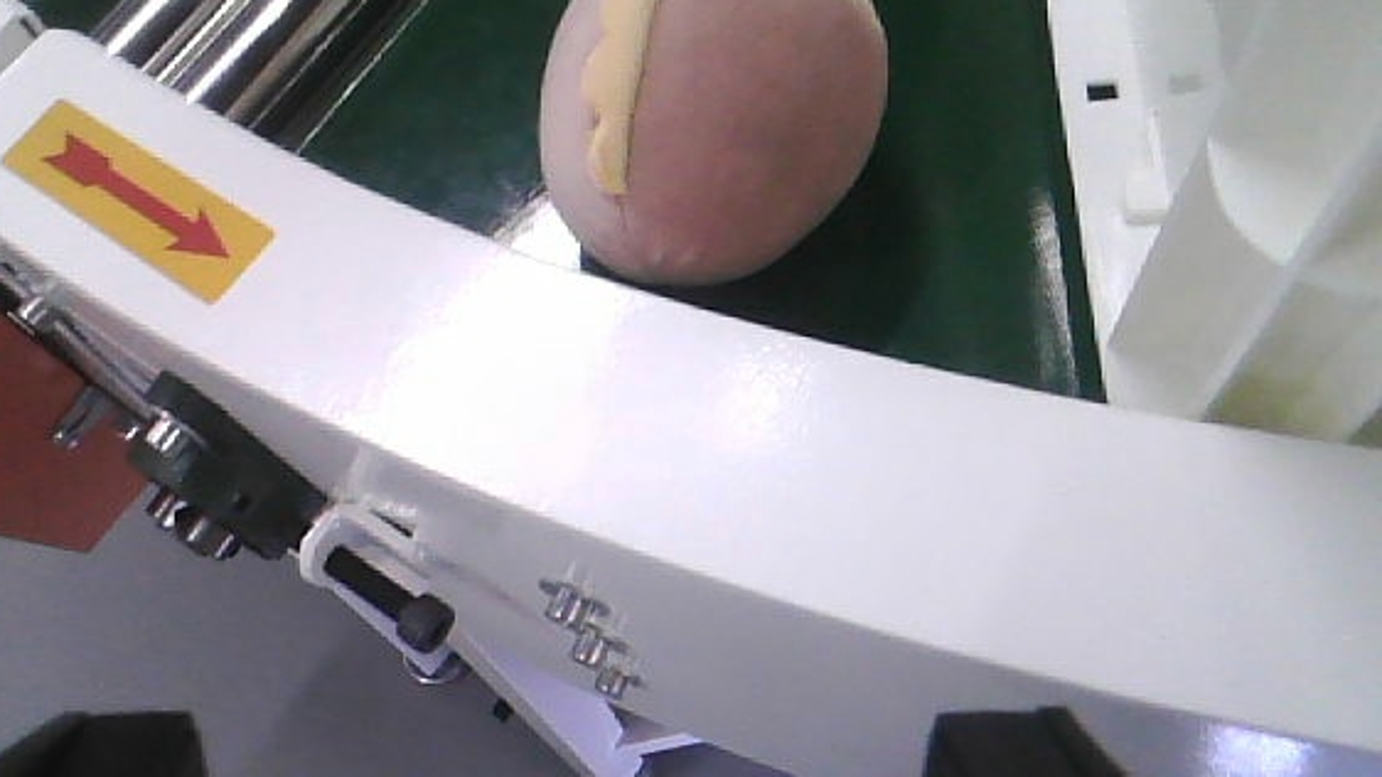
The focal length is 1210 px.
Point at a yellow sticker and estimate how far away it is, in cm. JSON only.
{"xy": [72, 158], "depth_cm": 32.8}
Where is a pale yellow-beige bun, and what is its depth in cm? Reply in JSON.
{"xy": [711, 92], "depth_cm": 26.0}
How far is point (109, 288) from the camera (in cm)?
30.9
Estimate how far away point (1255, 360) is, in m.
0.223
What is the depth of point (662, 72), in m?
0.260
